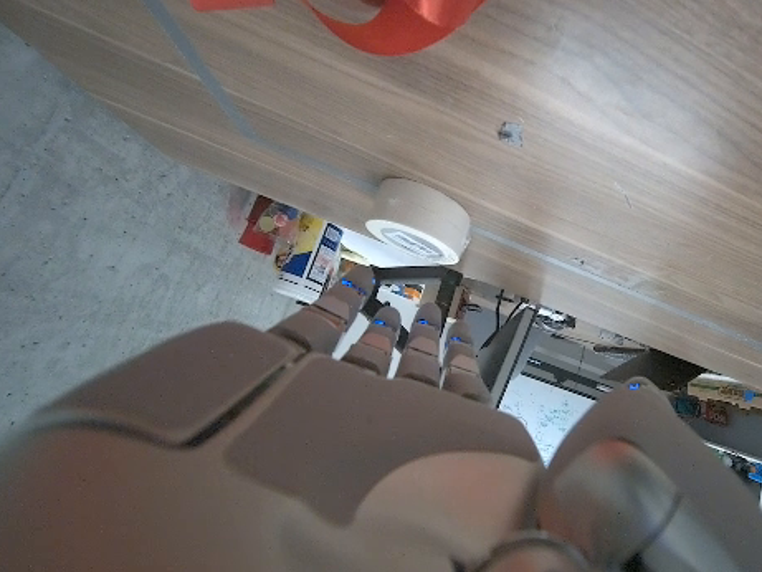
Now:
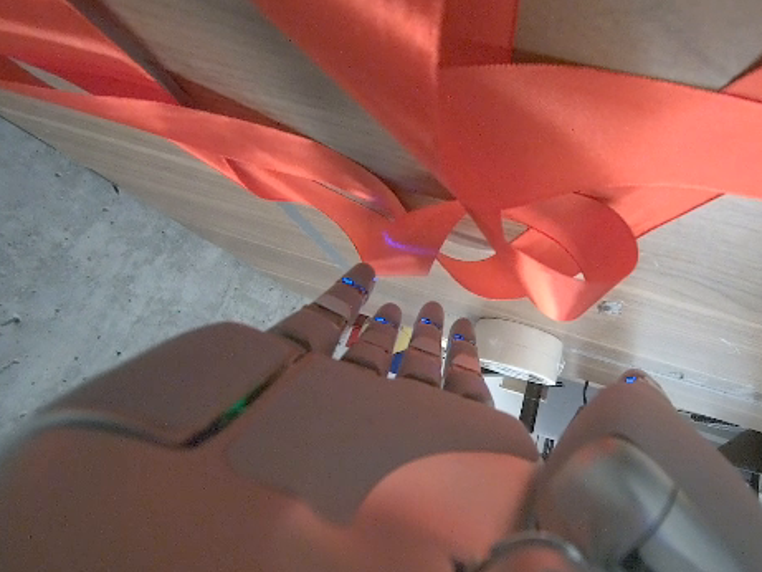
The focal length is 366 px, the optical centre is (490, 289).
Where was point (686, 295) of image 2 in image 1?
[585, 96]
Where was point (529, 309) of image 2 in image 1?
[431, 151]
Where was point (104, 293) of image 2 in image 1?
out of view
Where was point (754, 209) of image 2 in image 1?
out of view
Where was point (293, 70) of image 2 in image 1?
out of view
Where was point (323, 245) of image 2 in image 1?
[167, 25]
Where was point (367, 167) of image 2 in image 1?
out of view
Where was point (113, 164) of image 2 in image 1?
out of view
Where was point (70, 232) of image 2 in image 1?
out of view
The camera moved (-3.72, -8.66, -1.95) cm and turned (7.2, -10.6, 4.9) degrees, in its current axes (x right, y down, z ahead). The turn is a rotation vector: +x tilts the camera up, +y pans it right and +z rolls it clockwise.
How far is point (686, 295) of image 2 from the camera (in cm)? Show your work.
Same point in image 1: (585, 96)
Lens distortion: small, but non-square pixels can throw off triangulation
Estimated depth: about 23.2 cm
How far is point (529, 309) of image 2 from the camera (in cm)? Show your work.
Same point in image 1: (431, 151)
Lens distortion: small, but non-square pixels can throw off triangulation
Estimated depth: about 36.4 cm
